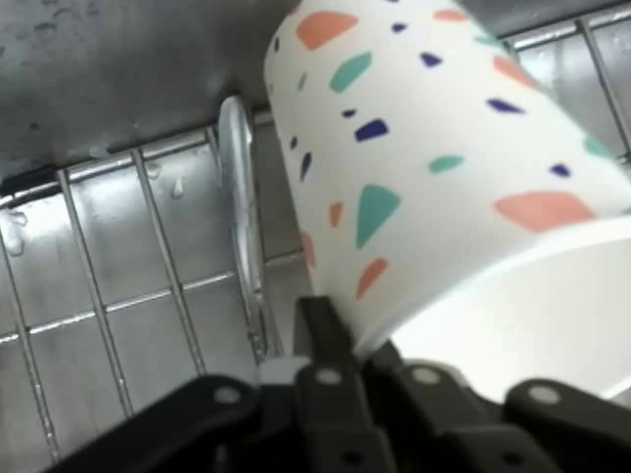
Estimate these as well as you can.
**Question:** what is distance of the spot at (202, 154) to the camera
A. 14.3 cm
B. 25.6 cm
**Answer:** B.

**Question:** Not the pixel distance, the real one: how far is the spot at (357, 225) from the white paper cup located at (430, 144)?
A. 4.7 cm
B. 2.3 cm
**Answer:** B.

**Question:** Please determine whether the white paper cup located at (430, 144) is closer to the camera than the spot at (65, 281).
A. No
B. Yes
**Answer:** B.

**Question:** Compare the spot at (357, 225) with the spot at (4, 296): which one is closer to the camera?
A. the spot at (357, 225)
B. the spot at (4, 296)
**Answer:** A.

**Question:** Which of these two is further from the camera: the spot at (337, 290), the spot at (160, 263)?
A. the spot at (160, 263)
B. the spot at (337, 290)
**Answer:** A.

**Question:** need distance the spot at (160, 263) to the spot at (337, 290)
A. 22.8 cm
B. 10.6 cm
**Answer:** B.

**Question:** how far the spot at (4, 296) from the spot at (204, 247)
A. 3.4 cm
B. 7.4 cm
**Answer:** B.

